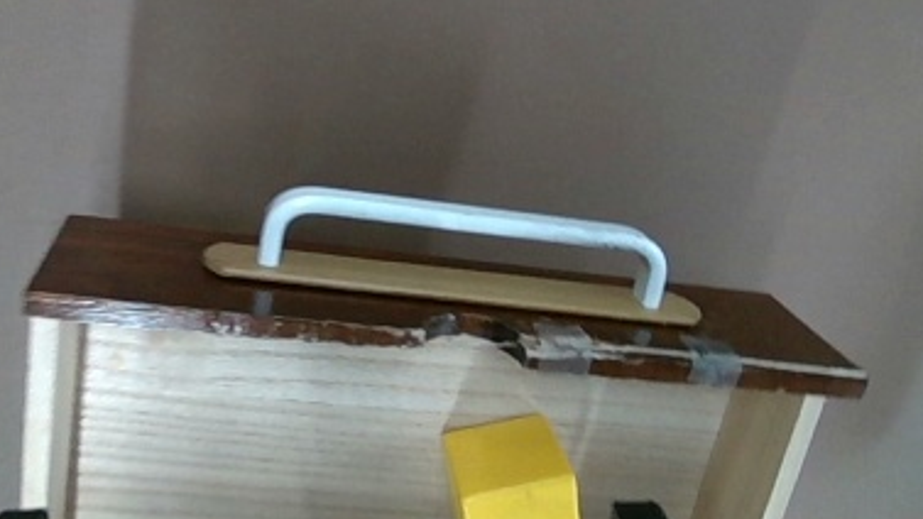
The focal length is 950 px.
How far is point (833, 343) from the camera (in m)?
0.594
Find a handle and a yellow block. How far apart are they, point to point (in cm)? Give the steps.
Handle: pixel (307, 199), depth ≈ 35.9 cm
Yellow block: pixel (515, 481), depth ≈ 39.5 cm
Gap in the image plane ≈ 14.5 cm
Depth gap = 39.5 - 35.9 = 3.6 cm
Total distance = √(gap in the image plane² + depth gap²) = √(14.5² + 3.6²) = 14.9 cm
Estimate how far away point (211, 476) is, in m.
0.425
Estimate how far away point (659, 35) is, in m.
0.498
